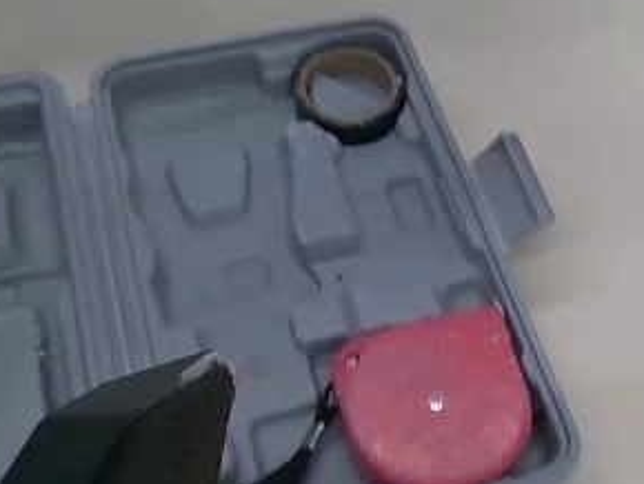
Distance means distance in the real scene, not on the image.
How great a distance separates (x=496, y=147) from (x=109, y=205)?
0.131m

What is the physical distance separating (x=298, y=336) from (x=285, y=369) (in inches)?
0.45

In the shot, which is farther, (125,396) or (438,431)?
(438,431)

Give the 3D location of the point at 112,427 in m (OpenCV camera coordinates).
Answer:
(-0.017, 0.015, 0.074)

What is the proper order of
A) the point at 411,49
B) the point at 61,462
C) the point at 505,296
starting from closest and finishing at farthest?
1. the point at 61,462
2. the point at 505,296
3. the point at 411,49

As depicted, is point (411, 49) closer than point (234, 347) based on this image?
No

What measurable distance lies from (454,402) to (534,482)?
3.4cm

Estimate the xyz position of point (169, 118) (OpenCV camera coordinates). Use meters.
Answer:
(-0.054, -0.044, 0.337)

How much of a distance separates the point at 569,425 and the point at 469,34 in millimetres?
181

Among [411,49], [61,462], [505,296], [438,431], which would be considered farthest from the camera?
[411,49]

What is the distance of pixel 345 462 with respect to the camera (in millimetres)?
258

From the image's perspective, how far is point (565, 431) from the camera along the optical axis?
251 millimetres

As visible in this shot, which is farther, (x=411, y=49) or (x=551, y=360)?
(x=411, y=49)

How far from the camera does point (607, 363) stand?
27.6 centimetres

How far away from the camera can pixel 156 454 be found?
7.8cm

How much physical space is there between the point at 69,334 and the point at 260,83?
123 millimetres

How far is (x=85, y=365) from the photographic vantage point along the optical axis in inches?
10.64

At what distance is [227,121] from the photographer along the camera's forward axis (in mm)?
335

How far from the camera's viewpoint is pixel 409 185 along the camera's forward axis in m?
0.313

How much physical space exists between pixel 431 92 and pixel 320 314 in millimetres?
98

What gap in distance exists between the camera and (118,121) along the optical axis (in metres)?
0.337

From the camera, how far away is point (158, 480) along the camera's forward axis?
0.078 meters

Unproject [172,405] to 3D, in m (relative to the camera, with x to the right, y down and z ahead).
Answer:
(-0.014, 0.015, 0.083)
